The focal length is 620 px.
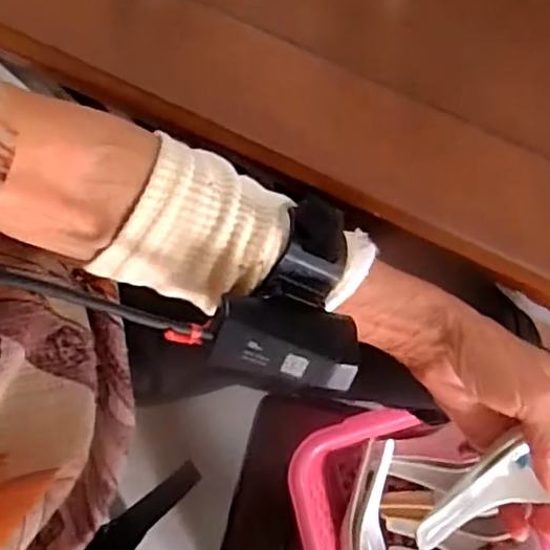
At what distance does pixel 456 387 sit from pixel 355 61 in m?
0.207

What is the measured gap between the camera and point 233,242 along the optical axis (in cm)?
30.7

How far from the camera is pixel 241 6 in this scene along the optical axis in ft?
1.275

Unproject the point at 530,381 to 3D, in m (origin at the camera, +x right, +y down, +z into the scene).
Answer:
(0.140, 0.057, 0.334)

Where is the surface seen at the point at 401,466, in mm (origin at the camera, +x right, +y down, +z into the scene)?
(113, 164, 557)

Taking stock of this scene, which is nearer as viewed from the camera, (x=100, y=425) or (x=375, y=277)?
(x=375, y=277)

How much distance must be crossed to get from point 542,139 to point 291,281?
188mm

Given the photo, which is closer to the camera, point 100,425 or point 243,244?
point 243,244

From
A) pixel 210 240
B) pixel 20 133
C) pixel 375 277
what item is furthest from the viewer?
pixel 375 277

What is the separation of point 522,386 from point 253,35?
0.265 meters

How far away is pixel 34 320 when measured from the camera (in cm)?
36.7

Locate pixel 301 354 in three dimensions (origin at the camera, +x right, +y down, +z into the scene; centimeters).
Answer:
(1.4, 3.6, 29.7)

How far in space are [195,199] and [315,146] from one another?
0.107 metres

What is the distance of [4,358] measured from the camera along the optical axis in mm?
343

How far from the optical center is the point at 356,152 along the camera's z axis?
0.370m

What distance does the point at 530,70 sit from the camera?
375 mm

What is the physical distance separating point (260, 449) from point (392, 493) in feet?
0.398

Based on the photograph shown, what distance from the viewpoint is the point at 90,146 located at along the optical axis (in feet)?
0.915

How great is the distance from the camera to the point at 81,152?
10.87 inches

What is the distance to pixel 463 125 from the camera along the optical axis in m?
0.371

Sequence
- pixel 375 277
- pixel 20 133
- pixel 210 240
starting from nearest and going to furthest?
pixel 20 133 → pixel 210 240 → pixel 375 277

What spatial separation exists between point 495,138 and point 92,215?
239 mm
